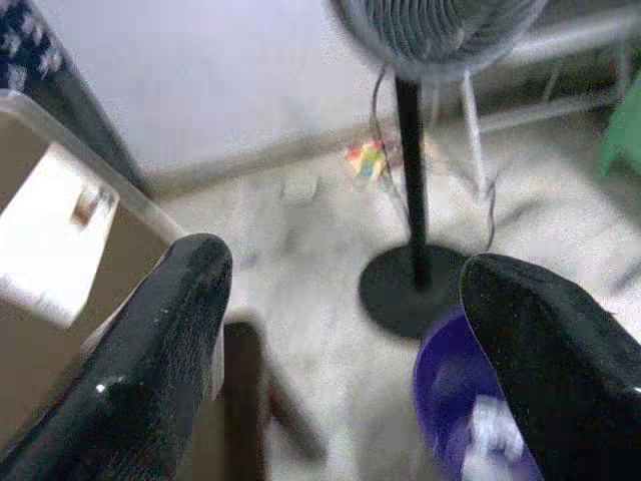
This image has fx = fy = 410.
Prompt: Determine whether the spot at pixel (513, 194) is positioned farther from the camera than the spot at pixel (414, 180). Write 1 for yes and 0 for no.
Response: 1

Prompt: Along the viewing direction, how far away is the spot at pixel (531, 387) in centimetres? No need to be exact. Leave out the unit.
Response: 7

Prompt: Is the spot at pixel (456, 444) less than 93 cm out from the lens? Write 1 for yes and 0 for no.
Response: 1

